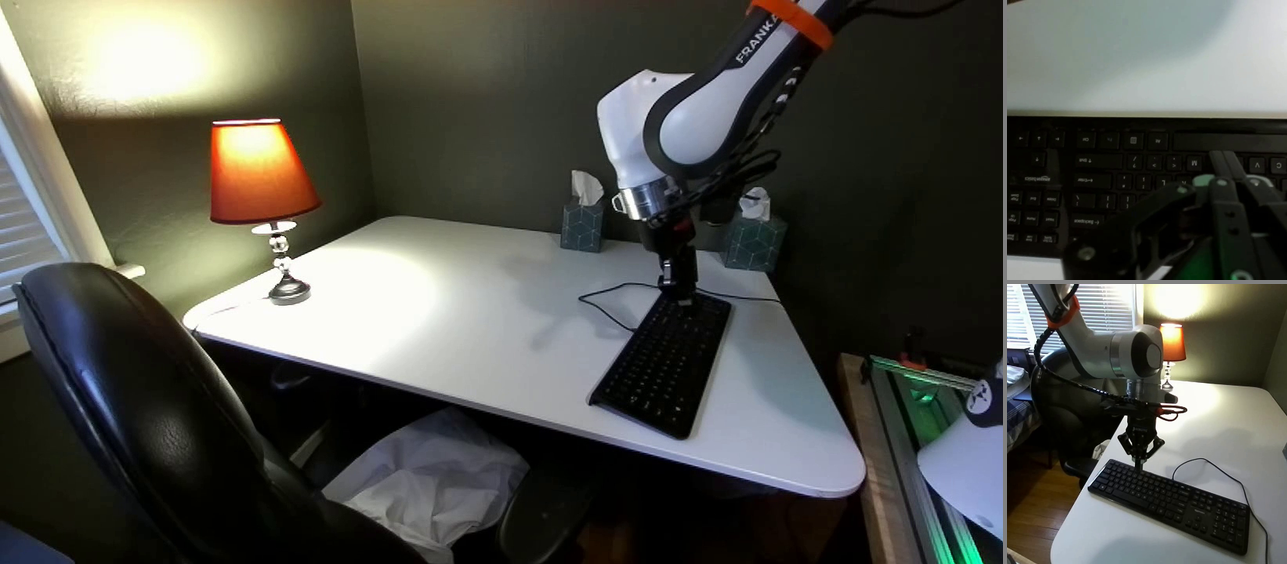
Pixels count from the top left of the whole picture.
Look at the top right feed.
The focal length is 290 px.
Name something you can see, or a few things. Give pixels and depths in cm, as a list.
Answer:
- space bar [1234,142]: 26.0 cm

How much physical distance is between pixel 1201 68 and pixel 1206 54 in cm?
1.5

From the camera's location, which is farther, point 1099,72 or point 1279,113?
point 1099,72

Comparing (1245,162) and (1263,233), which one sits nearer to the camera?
(1263,233)

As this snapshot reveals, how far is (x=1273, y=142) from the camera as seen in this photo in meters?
0.25

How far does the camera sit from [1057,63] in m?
0.32

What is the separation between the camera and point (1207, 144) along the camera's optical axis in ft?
0.87

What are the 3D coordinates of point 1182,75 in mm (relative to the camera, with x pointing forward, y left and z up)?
(292, -37, 67)

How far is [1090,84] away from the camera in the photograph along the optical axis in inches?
12.21

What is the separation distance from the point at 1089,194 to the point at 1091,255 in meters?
0.20

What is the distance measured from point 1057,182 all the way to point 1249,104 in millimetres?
204

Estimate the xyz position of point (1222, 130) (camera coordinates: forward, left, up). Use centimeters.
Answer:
(26.5, -7.2, 0.9)

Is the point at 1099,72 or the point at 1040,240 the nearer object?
the point at 1040,240

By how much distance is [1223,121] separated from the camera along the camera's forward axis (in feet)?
0.87

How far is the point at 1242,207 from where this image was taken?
10.0 cm

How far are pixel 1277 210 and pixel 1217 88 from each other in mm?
204

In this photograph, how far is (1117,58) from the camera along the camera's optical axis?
30.7 centimetres

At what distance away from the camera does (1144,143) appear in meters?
0.28
